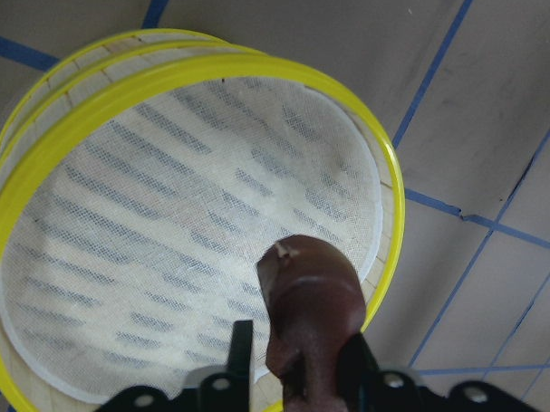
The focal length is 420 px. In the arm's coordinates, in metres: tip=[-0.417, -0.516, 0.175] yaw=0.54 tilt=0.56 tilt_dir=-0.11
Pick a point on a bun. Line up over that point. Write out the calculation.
Bun: at (310, 308)
Going straight down, the gripper lands at: (295, 346)
Error right in the image ≈ 0.002 m
Error up in the image ≈ 0.023 m
Image right, in the arm's axes = (cos(yaw), sin(yaw)) = (cos(0.54), sin(0.54)) = (0.858, 0.514)
Image up, in the arm's axes = (-sin(yaw), cos(yaw)) = (-0.514, 0.858)
Move = error right × image right + error up × image up = 0.002 × (0.858, 0.514) + 0.023 × (-0.514, 0.858) = (-0.010, 0.021) m
New position = tip + move = (-0.417, -0.516) + (-0.010, 0.021) = (-0.427, -0.495) m
Length of the move = √((-0.010)² + 0.021²) = 0.023 m
Lined up to begin with (within 0.02 m)? 0.023 ≥ 0.02, so no
